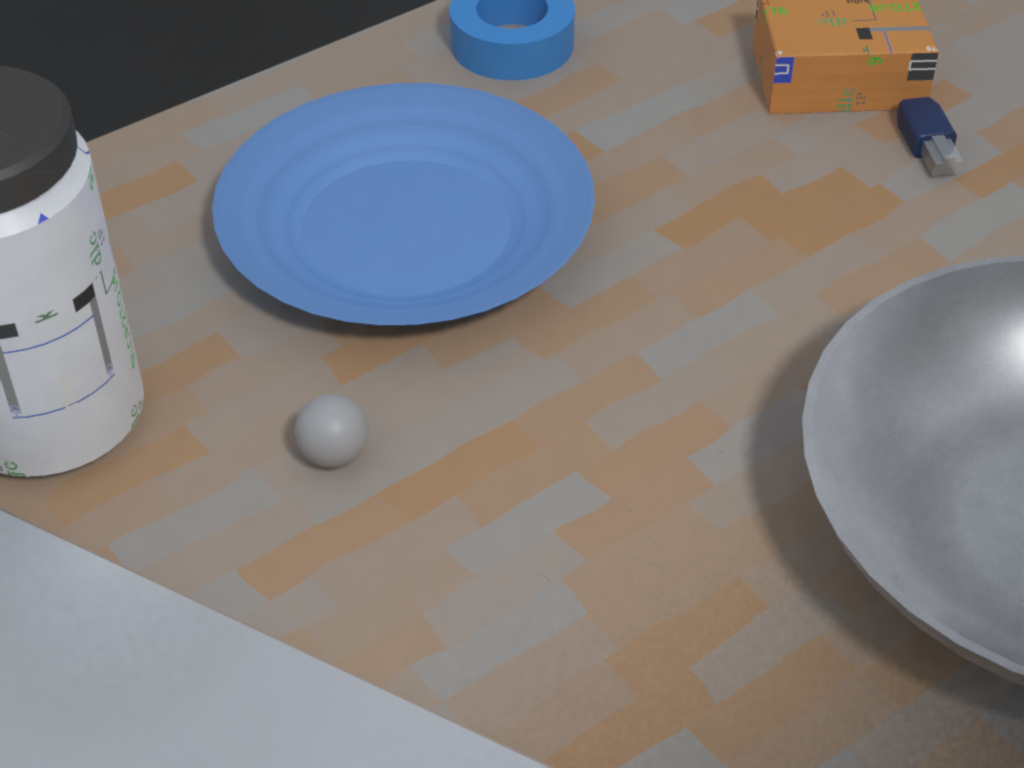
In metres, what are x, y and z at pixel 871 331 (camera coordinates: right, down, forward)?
(0.122, -0.018, 0.574)

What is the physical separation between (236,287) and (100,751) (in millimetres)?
214

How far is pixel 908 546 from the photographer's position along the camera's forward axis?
0.54 meters

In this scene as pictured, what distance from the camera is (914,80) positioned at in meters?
0.71

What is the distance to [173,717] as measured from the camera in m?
0.49

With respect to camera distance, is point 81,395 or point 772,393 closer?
point 81,395

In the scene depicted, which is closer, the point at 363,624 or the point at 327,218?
the point at 363,624

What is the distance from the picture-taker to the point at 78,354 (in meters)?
0.54

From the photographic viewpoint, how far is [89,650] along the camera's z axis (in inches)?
20.15

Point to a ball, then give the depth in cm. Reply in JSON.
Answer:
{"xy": [331, 430], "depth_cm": 56.2}

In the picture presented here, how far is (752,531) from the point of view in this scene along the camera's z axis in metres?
0.56

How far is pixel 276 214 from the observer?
661mm

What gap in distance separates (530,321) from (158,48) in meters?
1.52

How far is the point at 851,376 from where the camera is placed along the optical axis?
56.7cm

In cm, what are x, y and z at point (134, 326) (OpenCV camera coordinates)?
(-14.1, -2.1, 63.0)

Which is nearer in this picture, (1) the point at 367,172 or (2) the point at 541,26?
(1) the point at 367,172

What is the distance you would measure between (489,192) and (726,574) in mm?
207
